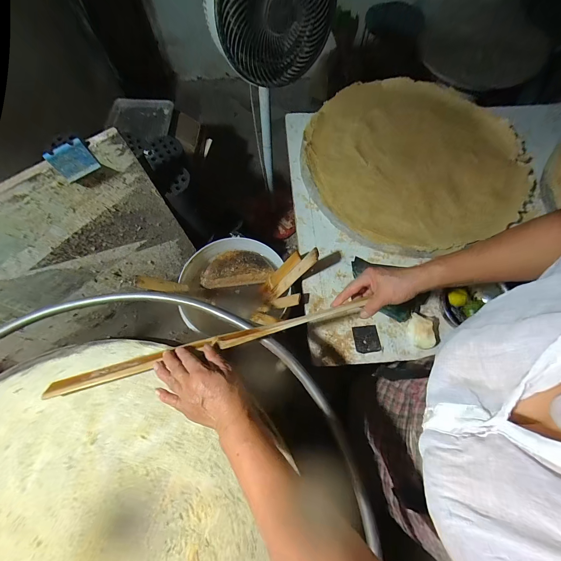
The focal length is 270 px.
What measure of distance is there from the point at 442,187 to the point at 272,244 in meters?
0.855

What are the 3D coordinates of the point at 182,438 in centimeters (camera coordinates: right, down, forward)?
(-14.8, 23.8, 41.5)

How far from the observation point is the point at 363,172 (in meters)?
0.782

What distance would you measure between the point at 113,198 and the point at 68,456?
0.486 m

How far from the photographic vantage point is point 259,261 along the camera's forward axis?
2.567 feet

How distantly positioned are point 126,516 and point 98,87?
1.482 metres

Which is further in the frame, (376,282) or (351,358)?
(351,358)

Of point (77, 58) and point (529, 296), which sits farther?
point (77, 58)

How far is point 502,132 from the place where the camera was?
81.2 centimetres

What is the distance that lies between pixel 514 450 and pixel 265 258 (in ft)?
2.133

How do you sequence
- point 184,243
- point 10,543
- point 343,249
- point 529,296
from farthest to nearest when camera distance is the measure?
1. point 184,243
2. point 343,249
3. point 10,543
4. point 529,296

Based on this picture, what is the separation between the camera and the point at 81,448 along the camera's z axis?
16.07 inches

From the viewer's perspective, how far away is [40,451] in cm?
40.7

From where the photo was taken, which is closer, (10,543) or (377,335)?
(10,543)

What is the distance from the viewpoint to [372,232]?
71.5cm

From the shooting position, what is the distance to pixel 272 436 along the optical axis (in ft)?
1.370

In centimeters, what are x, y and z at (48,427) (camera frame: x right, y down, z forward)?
(-35.2, 22.3, 41.7)

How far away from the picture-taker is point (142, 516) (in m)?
0.379

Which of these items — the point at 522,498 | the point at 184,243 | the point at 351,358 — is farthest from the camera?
the point at 184,243

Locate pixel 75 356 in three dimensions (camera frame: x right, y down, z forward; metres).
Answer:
(-0.341, 0.126, 0.456)

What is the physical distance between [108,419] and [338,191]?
0.706m

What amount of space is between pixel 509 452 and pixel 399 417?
368mm

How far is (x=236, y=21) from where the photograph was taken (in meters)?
0.595
